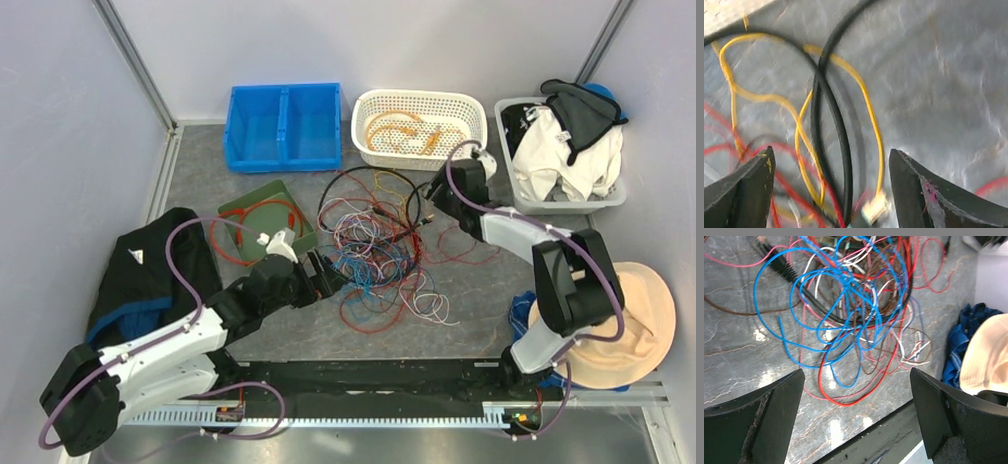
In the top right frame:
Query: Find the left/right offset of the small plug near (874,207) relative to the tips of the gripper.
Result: Right by 1.0 inches.
